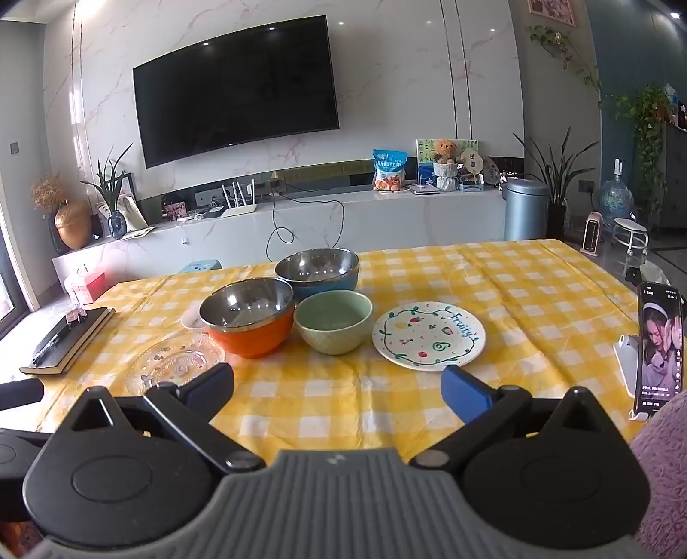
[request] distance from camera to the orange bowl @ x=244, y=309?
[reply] 43.1cm
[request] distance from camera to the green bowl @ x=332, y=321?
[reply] 42.6cm
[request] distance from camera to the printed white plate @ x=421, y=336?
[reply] 39.6cm
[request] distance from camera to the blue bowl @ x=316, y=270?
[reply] 51.3cm
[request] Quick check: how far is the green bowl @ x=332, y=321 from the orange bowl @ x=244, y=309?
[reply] 12.3cm
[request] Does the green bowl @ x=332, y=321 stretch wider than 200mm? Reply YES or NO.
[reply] NO
